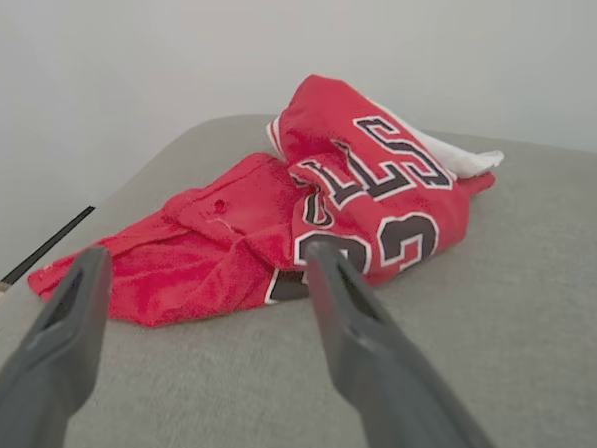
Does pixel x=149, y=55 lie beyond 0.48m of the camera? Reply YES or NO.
YES
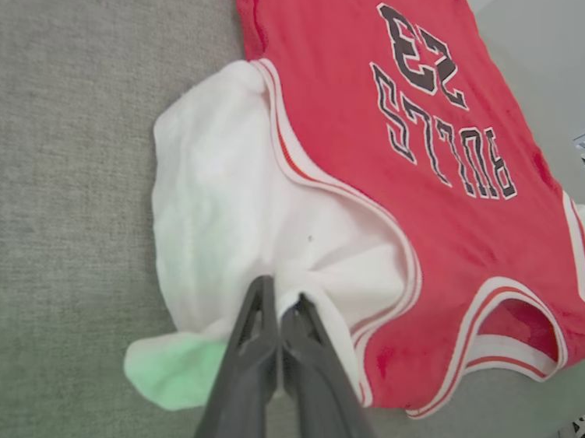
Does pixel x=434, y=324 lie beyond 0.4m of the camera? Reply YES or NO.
NO
